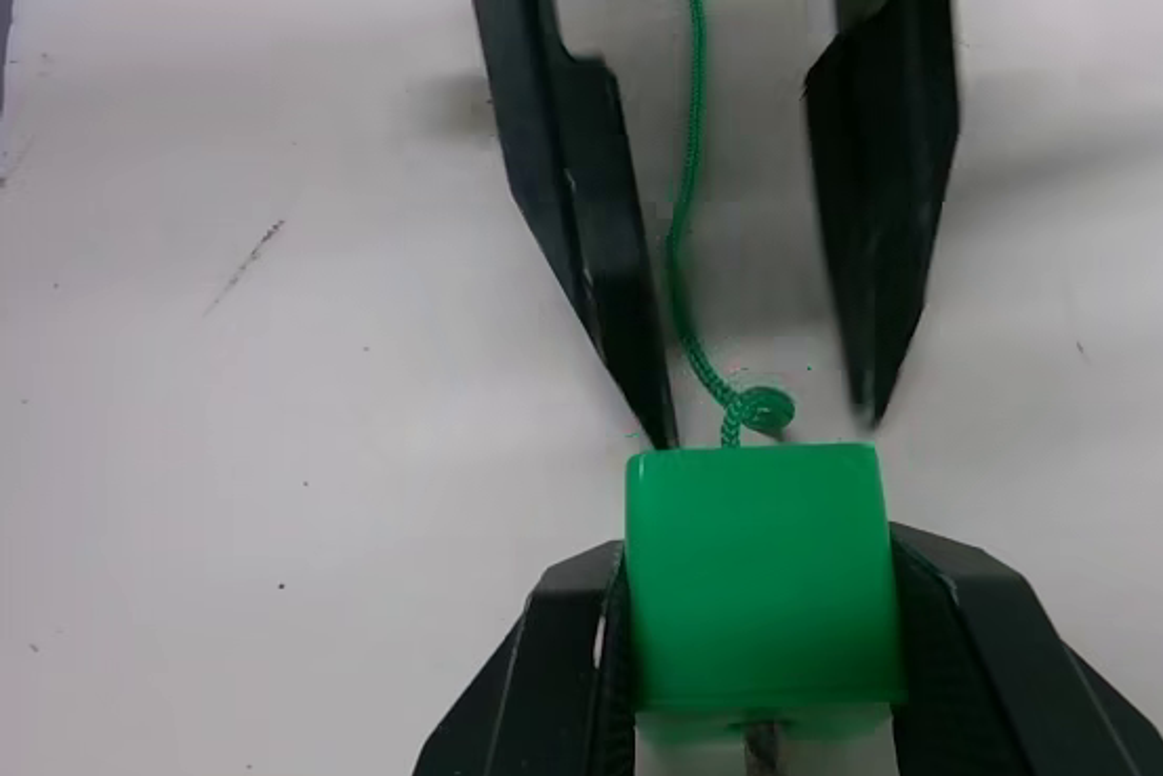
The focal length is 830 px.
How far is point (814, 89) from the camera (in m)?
0.119
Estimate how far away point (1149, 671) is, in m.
0.104
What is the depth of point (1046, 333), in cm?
12.3
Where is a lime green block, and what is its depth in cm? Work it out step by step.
Position in the image: (760, 556)
Edges: (757, 449), (769, 718)
Apparent size = √((769 - 757)² + (718 - 449)²) = 269 px
Real size ≈ 2.7 cm
Distance from the camera = focal length · real size / apparent size = 830 · 2.7 / 269 = 8.3 cm
